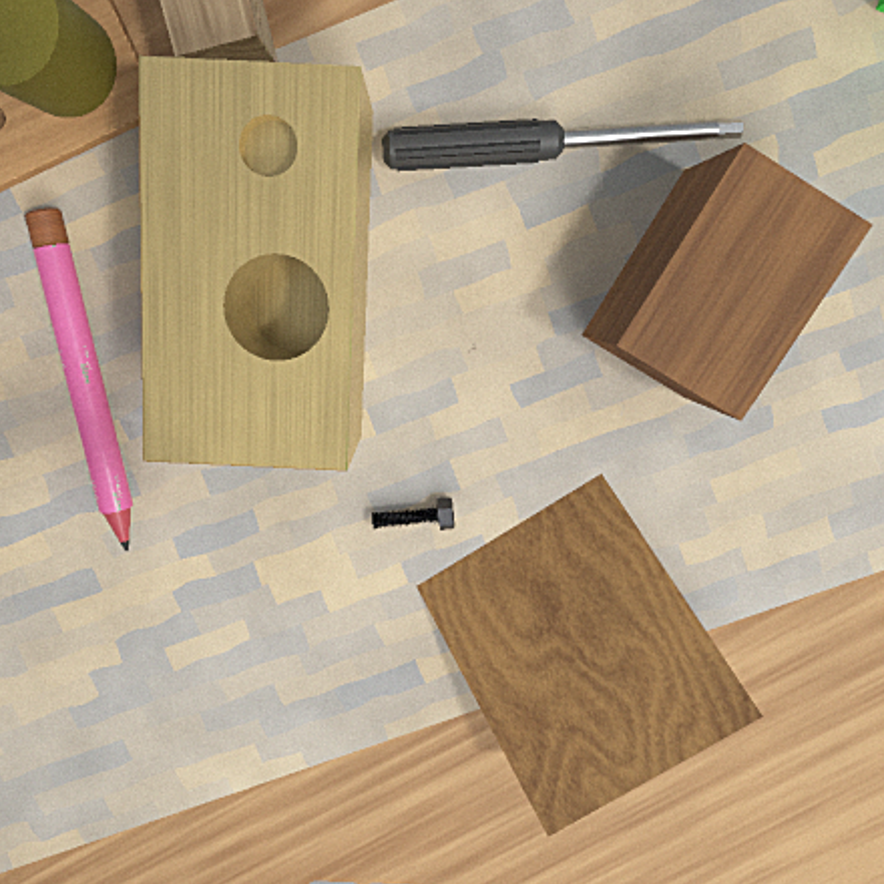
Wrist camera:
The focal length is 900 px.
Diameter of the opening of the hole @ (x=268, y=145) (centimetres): 1.9
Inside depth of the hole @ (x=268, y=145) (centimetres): 1.1
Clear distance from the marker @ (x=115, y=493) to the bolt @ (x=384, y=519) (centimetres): 10.3
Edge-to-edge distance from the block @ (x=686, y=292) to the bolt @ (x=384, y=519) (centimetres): 8.7
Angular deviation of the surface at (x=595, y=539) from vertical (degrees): 57
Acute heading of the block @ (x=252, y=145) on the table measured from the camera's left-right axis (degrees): 87
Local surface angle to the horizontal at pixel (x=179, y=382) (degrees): 0
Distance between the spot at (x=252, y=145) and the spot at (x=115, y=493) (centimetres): 15.9
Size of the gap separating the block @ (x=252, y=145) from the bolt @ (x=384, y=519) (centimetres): 3.2
